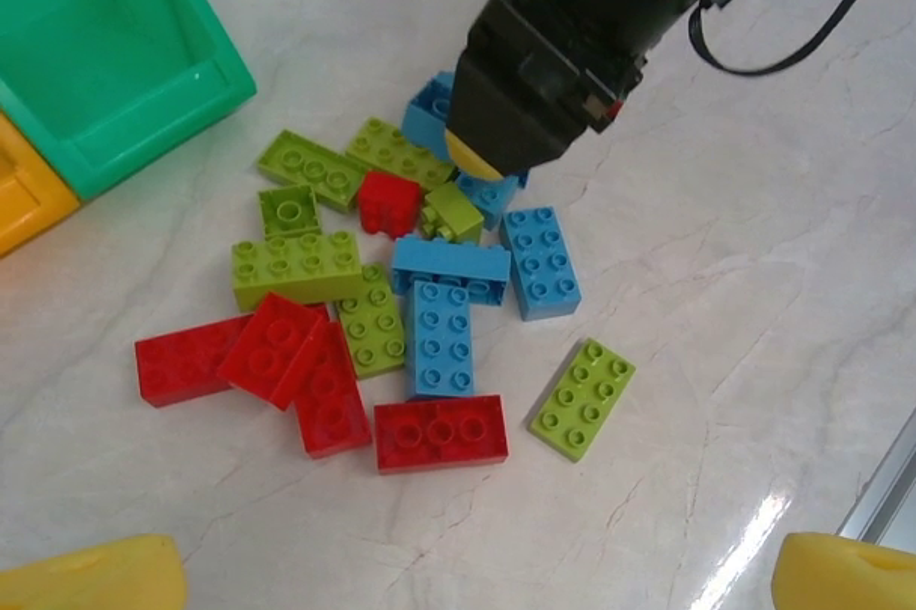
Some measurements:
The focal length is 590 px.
**Question:** To protect a centred gripper from the green plastic bin at (118, 68), on which side should a bumper pad go, left or right?
(A) right
(B) left
**Answer:** B

**Question:** From the camera's perspective, if the gripper moves sideways to knock the lime green lego at (594, 381) aside, is the gripper side farthest from the lime green lego at (594, 381) its right or left?
(A) left
(B) right
**Answer:** A

